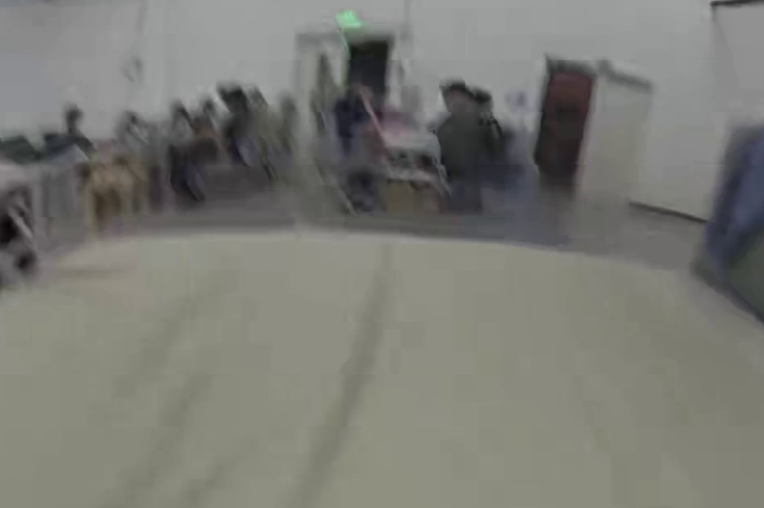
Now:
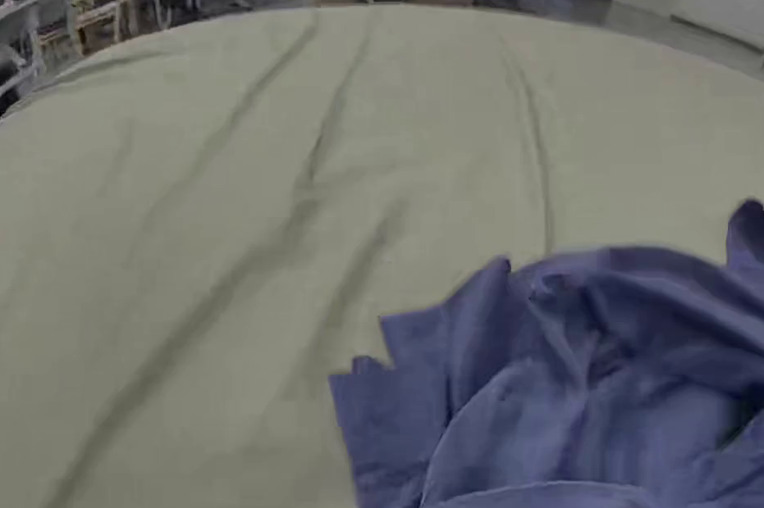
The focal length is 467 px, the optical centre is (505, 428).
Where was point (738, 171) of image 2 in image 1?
[555, 403]
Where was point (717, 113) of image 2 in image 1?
[574, 334]
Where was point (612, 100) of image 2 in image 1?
[453, 345]
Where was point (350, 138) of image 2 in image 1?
[200, 409]
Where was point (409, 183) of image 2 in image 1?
[219, 457]
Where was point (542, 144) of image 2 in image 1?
[347, 410]
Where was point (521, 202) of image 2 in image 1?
[294, 476]
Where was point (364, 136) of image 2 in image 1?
[211, 407]
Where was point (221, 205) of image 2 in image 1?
[99, 462]
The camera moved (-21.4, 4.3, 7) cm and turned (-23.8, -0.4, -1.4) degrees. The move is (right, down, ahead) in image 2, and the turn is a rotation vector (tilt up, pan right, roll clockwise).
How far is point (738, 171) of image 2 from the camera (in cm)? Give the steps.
In image 1: (555, 403)
Lens distortion: too large to triangulate
Depth by eye ≈ 47.4 cm
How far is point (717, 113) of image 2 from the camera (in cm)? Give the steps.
In image 1: (574, 334)
Lens distortion: too large to triangulate
Depth by eye ≈ 60.6 cm
